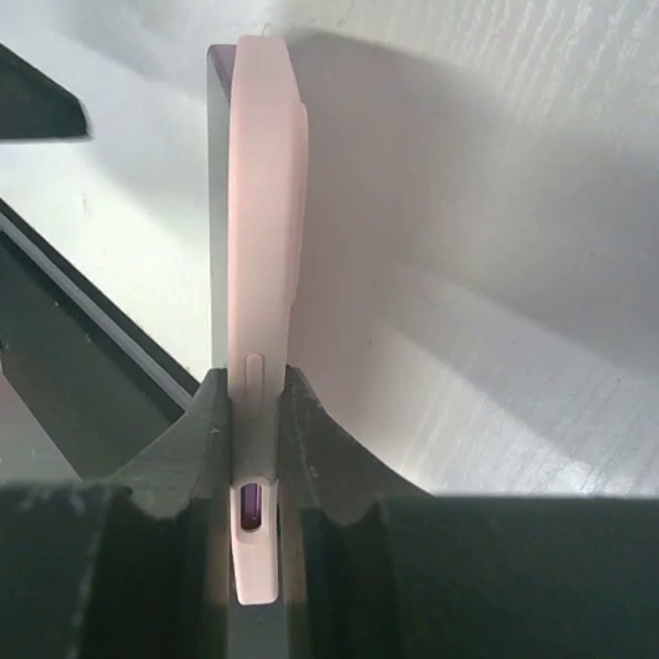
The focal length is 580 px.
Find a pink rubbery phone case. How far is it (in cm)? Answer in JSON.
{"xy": [266, 118], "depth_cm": 9.4}
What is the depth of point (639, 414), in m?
0.120
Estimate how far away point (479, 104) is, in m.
0.126
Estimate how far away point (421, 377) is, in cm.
16.0
